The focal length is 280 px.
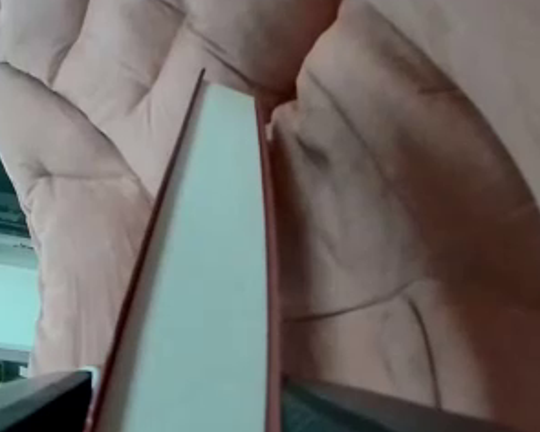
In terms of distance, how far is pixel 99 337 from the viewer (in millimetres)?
259

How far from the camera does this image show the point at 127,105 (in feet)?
1.07

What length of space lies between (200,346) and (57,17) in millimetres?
435

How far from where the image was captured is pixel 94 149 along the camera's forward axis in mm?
359

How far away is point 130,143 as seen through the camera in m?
0.35

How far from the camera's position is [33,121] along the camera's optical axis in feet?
1.06

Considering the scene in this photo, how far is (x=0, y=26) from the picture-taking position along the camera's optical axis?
236mm

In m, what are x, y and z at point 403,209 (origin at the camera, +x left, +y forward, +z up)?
(-0.070, 0.149, 0.004)

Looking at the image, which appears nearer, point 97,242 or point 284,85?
point 284,85

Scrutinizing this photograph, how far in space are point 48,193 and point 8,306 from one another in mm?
2486

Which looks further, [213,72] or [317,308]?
[213,72]

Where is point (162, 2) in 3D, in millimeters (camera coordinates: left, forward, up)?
(95, 238, 227)

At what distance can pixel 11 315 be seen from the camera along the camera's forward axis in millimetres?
1562

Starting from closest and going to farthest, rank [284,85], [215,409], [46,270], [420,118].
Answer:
[215,409] → [420,118] → [284,85] → [46,270]

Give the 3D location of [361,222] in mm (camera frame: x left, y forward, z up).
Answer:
(-57, 179, -4)

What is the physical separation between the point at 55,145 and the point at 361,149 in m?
0.42

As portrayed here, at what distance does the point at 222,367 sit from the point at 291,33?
9.32 inches

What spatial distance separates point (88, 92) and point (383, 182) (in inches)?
15.20

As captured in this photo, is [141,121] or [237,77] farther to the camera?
[141,121]

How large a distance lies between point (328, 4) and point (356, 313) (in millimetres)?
221

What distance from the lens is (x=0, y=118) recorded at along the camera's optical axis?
0.31 metres

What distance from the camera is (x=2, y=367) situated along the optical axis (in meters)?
1.20

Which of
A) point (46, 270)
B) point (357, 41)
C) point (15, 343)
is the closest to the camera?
point (357, 41)
